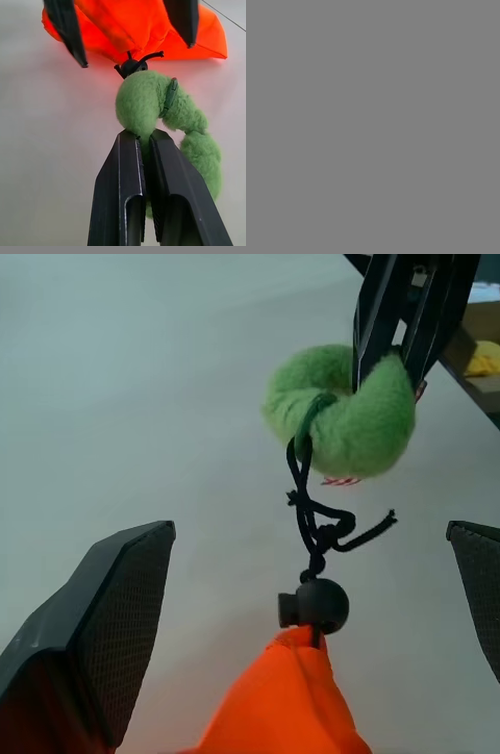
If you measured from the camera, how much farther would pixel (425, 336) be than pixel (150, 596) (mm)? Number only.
45
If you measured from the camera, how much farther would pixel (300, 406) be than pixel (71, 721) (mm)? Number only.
66
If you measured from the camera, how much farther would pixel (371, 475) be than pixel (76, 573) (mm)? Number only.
47
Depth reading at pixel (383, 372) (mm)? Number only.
129
